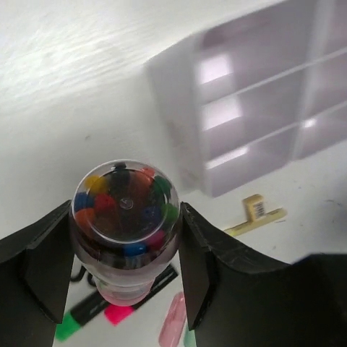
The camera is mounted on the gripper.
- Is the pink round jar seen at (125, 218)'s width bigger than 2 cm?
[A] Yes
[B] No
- [A]
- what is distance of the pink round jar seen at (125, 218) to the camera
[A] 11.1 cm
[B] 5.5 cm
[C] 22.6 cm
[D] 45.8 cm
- [A]
